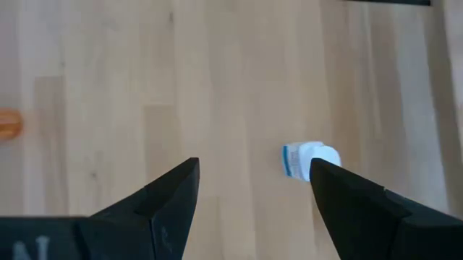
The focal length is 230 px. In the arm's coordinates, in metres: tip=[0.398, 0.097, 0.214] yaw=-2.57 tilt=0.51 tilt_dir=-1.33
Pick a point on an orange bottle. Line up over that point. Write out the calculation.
Orange bottle: at (10, 115)
Spot straight below the gripper: (209, 159)
Error right in the picture ≈ -0.234 m
Error up in the picture ≈ 0.050 m
Picture right, in the arm's axes = (cos(yaw), sin(yaw)) = (cos(-2.57), sin(-2.57)) = (-0.841, -0.541)
Picture up, in the arm's axes = (-sin(yaw), cos(yaw)) = (0.541, -0.841)
Move = error right × picture right + error up × picture up = -0.234 × (-0.841, -0.541) + 0.050 × (0.541, -0.841) = (0.224, 0.085) m
New position = tip + move = (0.398, 0.097) + (0.224, 0.085) = (0.622, 0.182) m
Distance to move = √(0.224² + 0.085²) = 0.240 m
Lined up already (within 0.02 m)? 0.240 ≥ 0.02, so no
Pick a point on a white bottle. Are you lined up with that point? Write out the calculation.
White bottle: at (299, 152)
Spot straight below the gripper: (209, 159)
Error right in the picture ≈ 0.107 m
Error up in the picture ≈ 0.012 m
Picture right, in the arm's axes = (cos(yaw), sin(yaw)) = (cos(-2.57), sin(-2.57)) = (-0.841, -0.541)
Picture up, in the arm's axes = (-sin(yaw), cos(yaw)) = (0.541, -0.841)
Move = error right × picture right + error up × picture up = 0.107 × (-0.841, -0.541) + 0.012 × (0.541, -0.841) = (-0.083, -0.068) m
New position = tip + move = (0.398, 0.097) + (-0.083, -0.068) = (0.315, 0.029) m
Distance to move = √((-0.083)² + (-0.068)²) = 0.107 m
Lined up (within 0.02 m)? 0.107 ≥ 0.02, so no
